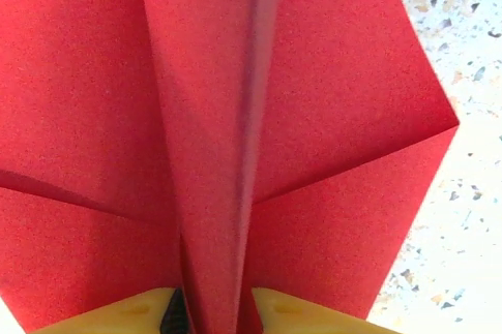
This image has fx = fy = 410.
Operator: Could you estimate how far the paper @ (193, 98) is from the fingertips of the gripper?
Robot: ~4.9 cm
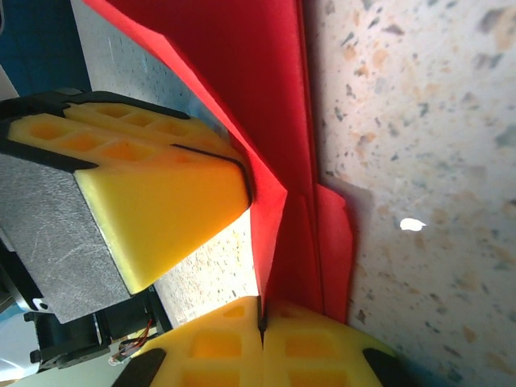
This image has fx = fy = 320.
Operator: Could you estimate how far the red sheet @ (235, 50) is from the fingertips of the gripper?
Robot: ~7.2 cm
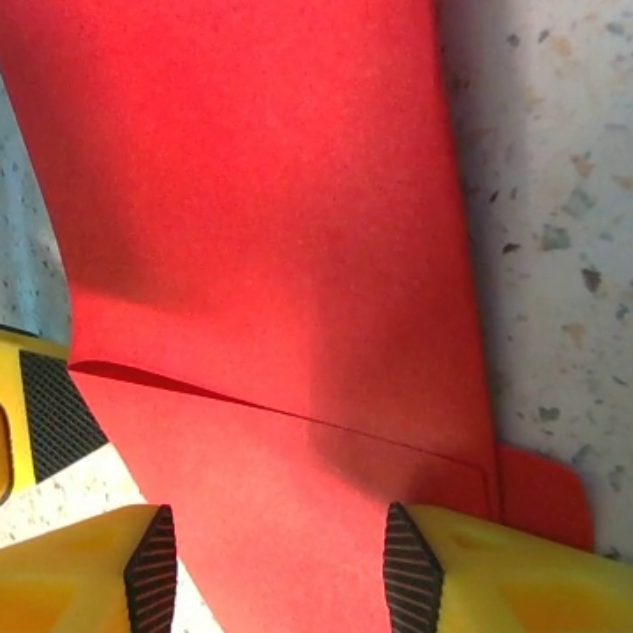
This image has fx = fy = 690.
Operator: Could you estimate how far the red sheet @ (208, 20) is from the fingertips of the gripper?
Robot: ~7.3 cm
